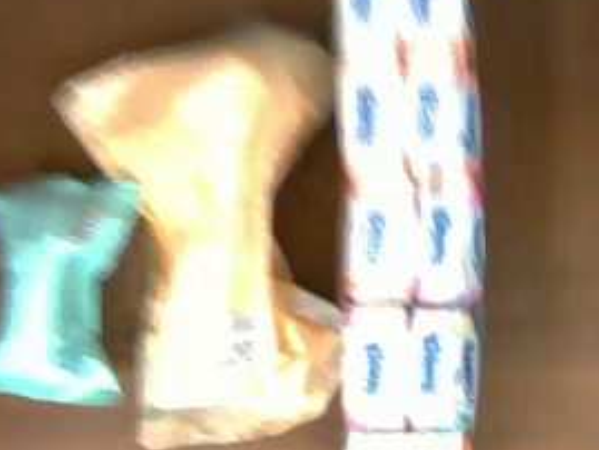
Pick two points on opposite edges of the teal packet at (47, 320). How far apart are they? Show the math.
True span ≈ 12.2 cm
Opposite edges: (42, 400), (56, 178)
Span in pixels = sqrt((56 - 42)^2 + (400 - 178)^2) = 222 px
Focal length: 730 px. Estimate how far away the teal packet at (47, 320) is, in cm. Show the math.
Distance = focal length * true span / span in pixels = 730 * 12.2 / 222 = 40.1 cm
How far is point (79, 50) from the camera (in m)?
0.418
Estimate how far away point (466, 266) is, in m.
0.325
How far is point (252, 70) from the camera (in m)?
0.361
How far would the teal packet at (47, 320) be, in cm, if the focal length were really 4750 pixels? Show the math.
Distance = focal length * true span / span in pixels = 4750 * 12.2 / 222 = 261.0 cm
